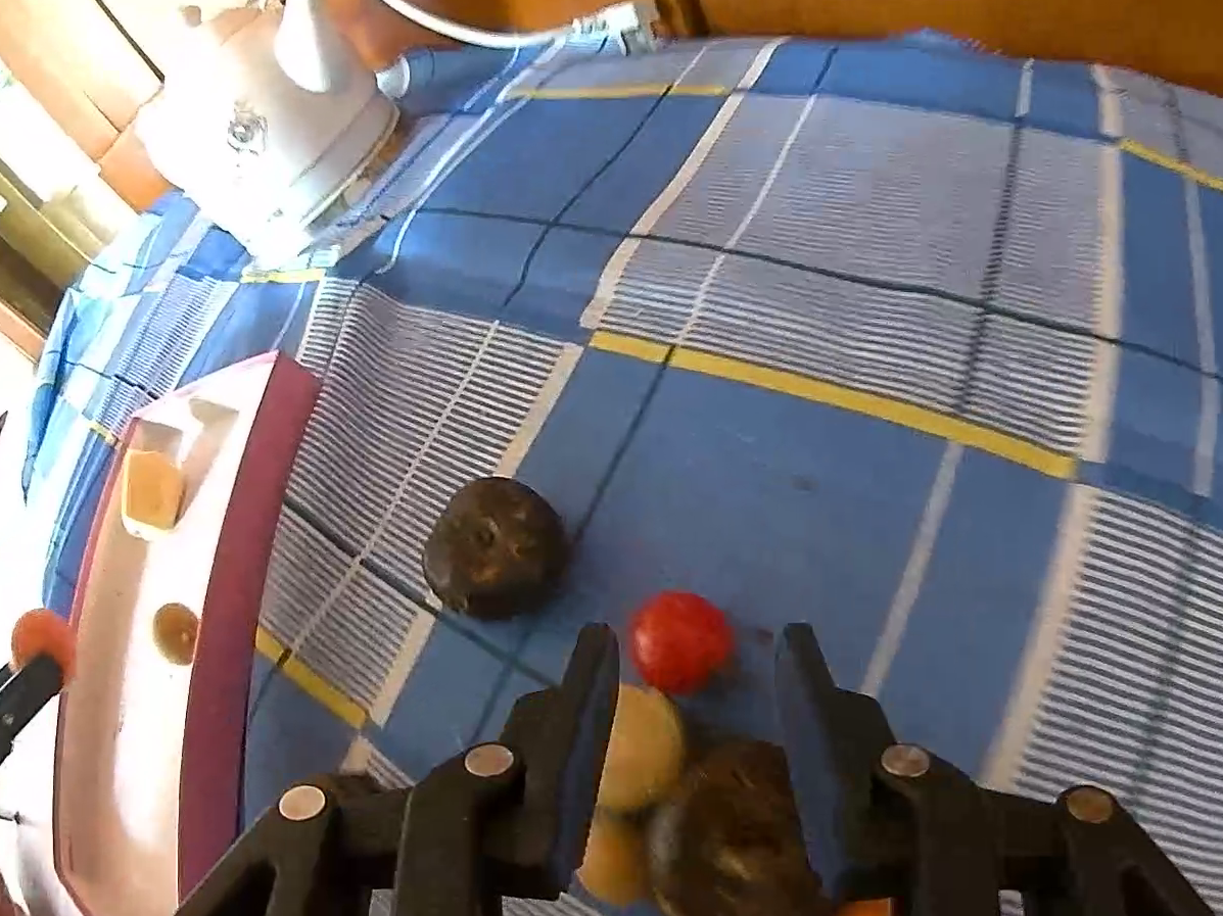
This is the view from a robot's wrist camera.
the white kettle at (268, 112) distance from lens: 26 centimetres
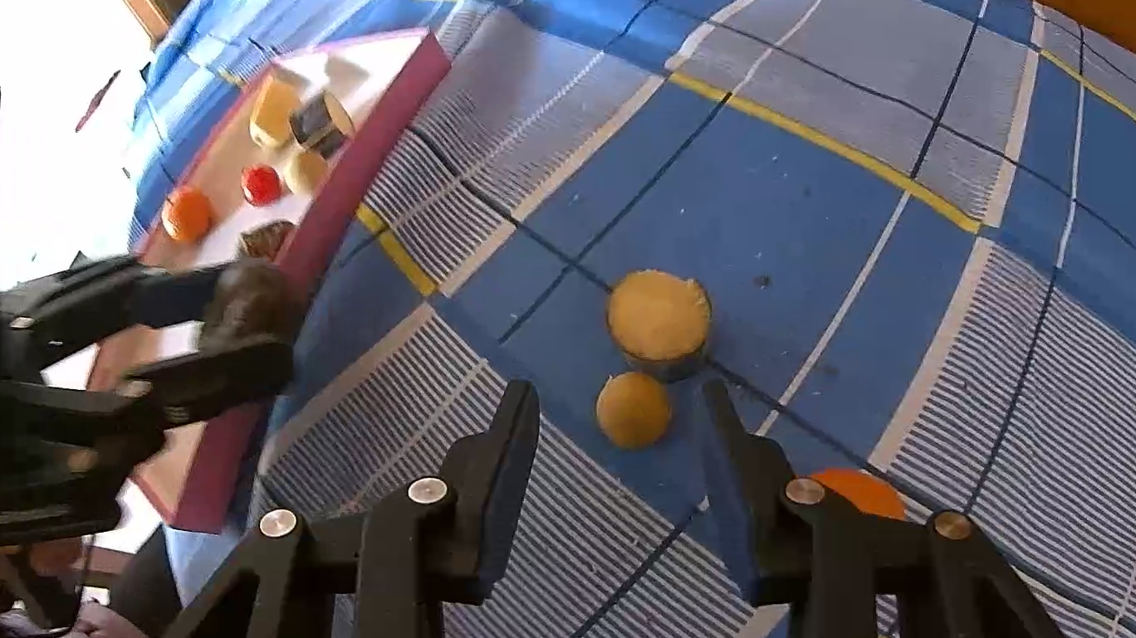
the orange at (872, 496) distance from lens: 11 centimetres
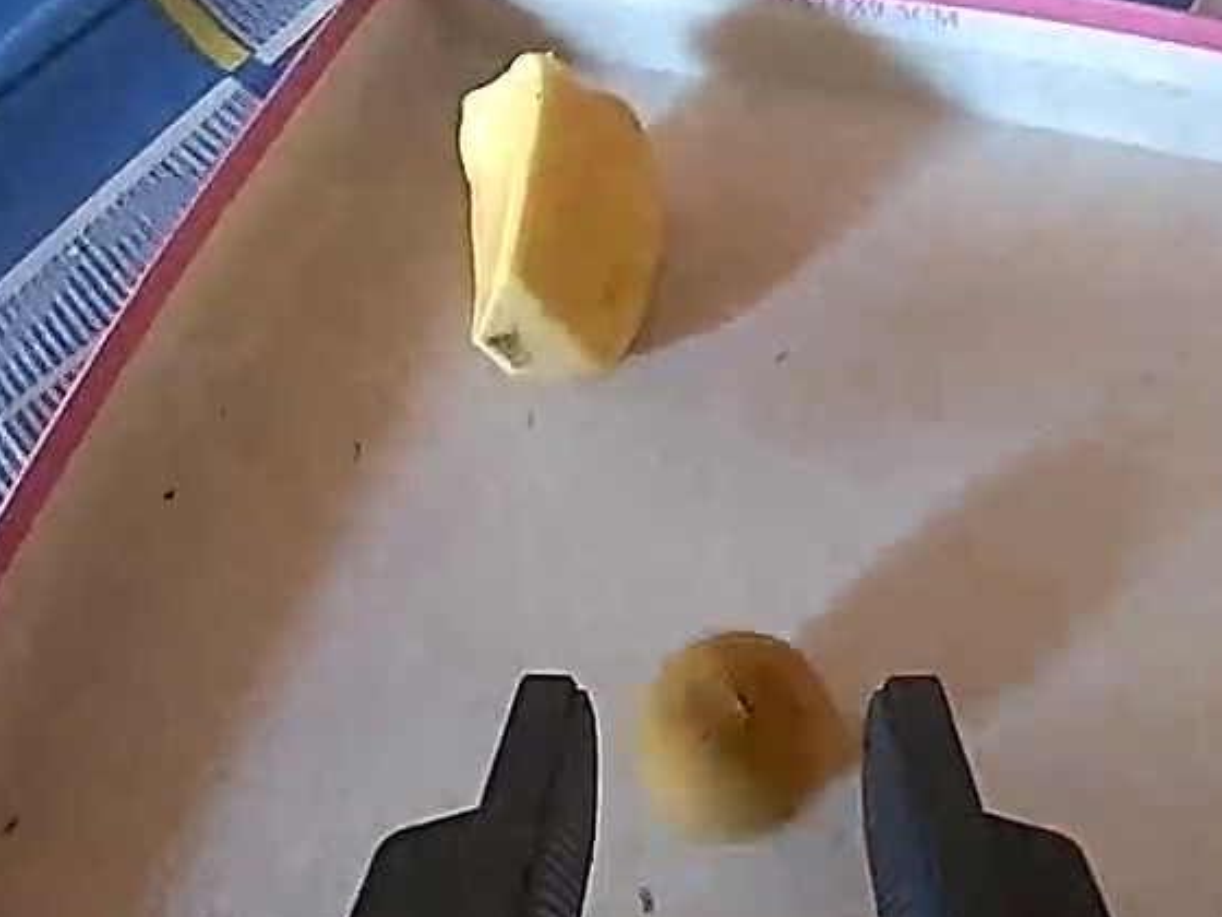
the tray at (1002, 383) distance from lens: 20 centimetres
